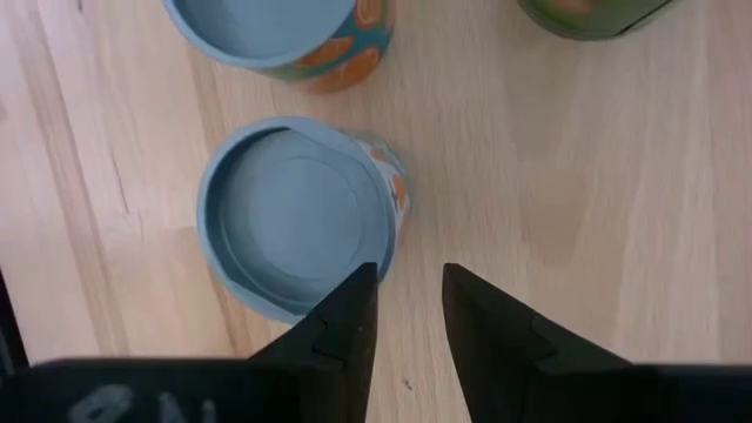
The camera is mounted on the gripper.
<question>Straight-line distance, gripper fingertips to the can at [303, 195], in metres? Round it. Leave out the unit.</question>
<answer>0.04</answer>
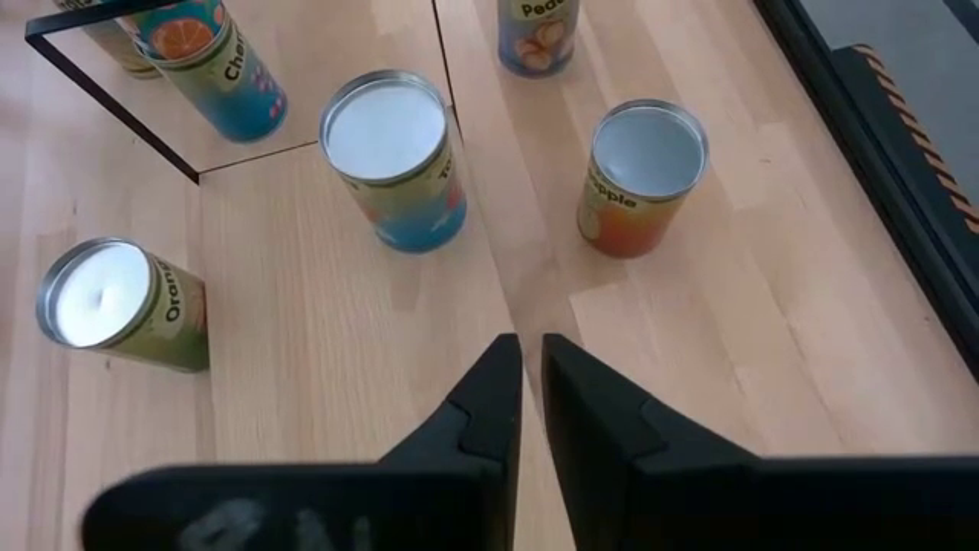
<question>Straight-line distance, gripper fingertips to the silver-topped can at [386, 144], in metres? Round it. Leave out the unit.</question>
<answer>0.18</answer>
